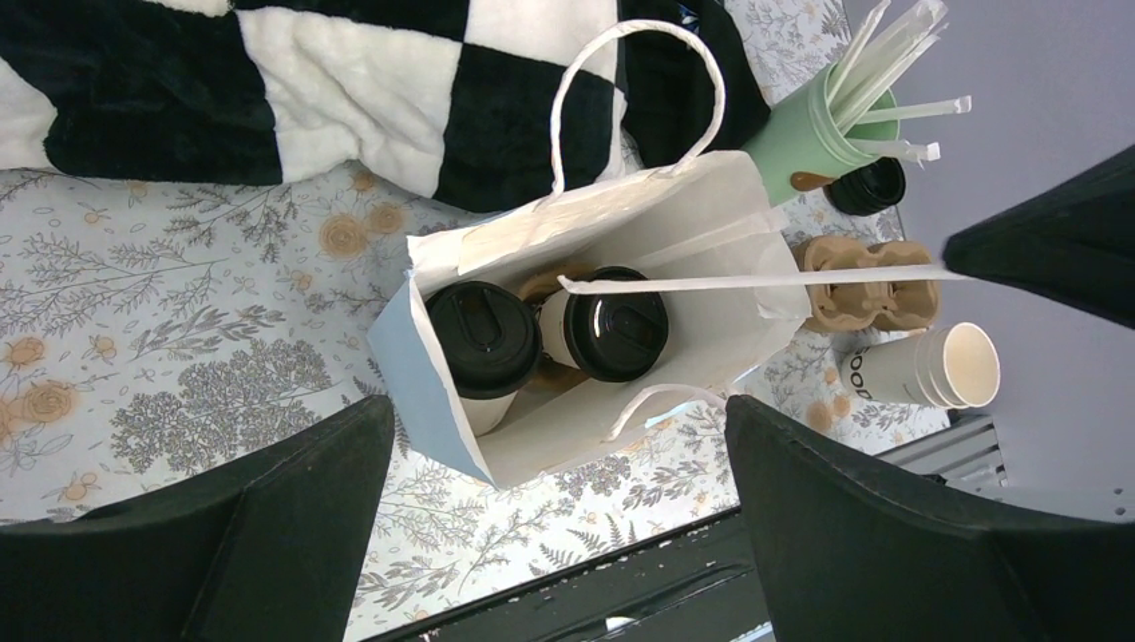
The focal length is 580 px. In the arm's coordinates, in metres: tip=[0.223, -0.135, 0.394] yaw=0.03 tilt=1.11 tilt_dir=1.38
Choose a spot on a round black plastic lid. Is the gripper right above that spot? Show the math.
Round black plastic lid: at (616, 324)
Spot straight below the gripper: (453, 414)
Offset right in the image ≈ 0.145 m
Offset up in the image ≈ 0.073 m
Image right, in the arm's axes = (cos(yaw), sin(yaw)) = (cos(0.03), sin(0.03)) = (1.000, 0.030)
Image up, in the arm's axes = (-sin(yaw), cos(yaw)) = (-0.030, 1.000)
Move = offset right × image right + offset up × image up = 0.145 × (1.000, 0.030) + 0.073 × (-0.030, 1.000) = (0.143, 0.077) m
Goal = tip + move = (0.223, -0.135) + (0.143, 0.077) = (0.366, -0.058) m
Distance to move = √(0.143² + 0.077²) = 0.162 m
Lined up (within 0.02 m)? 0.162 ≥ 0.02, so no
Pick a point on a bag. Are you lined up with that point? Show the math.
Bag: at (675, 221)
Spot straight below the gripper: (453, 414)
Offset right in the image ≈ 0.164 m
Offset up in the image ≈ 0.139 m
Image right, in the arm's axes = (cos(yaw), sin(yaw)) = (cos(0.03), sin(0.03)) = (1.000, 0.030)
Image up, in the arm's axes = (-sin(yaw), cos(yaw)) = (-0.030, 1.000)
Move = offset right × image right + offset up × image up = 0.164 × (1.000, 0.030) + 0.139 × (-0.030, 1.000) = (0.160, 0.144) m
Goal = tip + move = (0.223, -0.135) + (0.160, 0.144) = (0.383, 0.009) m
Distance to move = √(0.160² + 0.144²) = 0.215 m
Lined up (within 0.02 m)? 0.215 ≥ 0.02, so no
